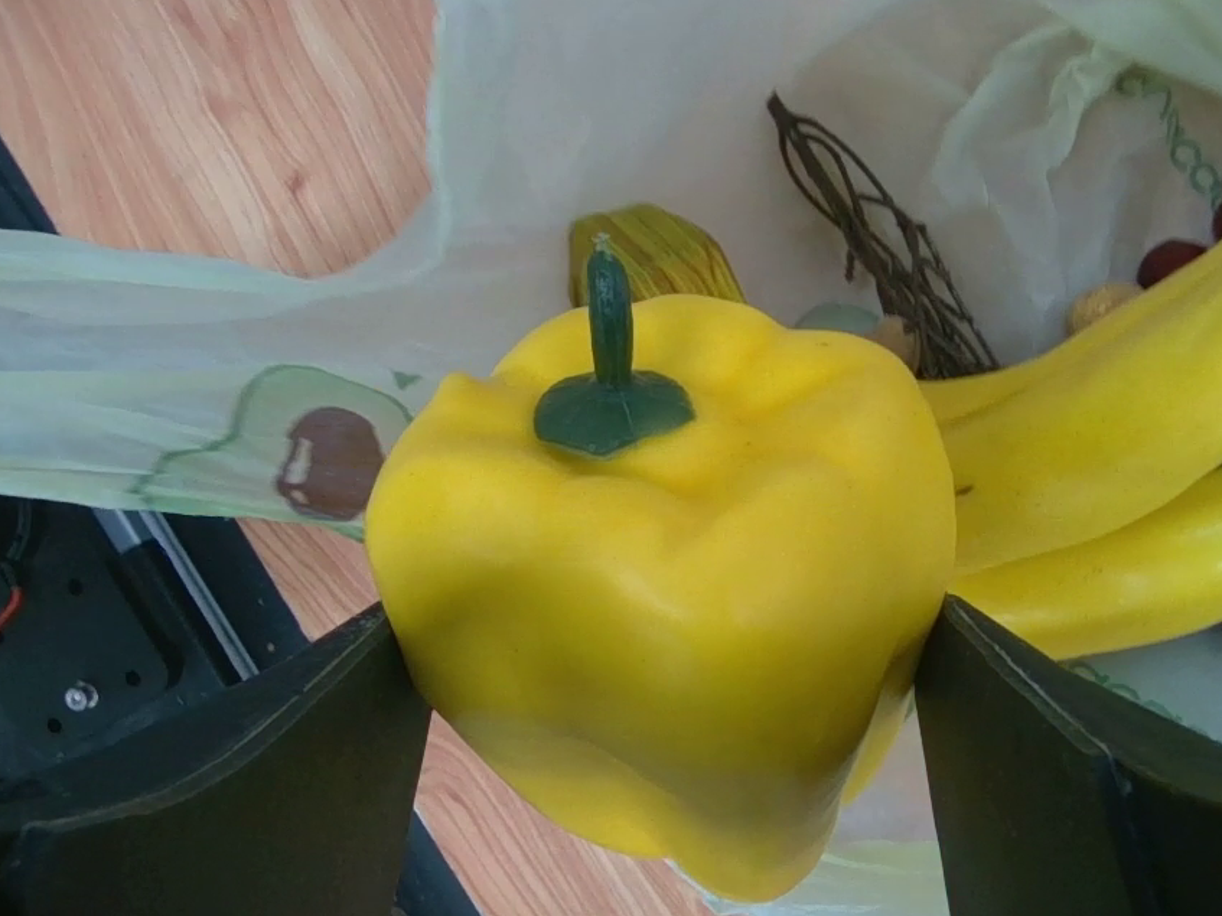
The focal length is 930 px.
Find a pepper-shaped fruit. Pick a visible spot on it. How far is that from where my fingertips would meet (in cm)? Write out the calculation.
Where the fingertips would meet: pixel (663, 607), depth ≈ 14.9 cm
Pepper-shaped fruit: pixel (662, 512), depth ≈ 10.1 cm
Ahead = object depth - fingertip depth = 10.1 - 14.9 = -4.8 cm
Right of the fingertips ≈ 0.0 cm
Down from the fingertips ≈ -1.6 cm
Straight-line distance = √(ahead² + right² + down²) = √((-4.8)² + 0.0² + (-1.6)²) = 5.1 cm
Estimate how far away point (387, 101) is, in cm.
31.4
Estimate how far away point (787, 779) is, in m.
0.110
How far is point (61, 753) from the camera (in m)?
0.357
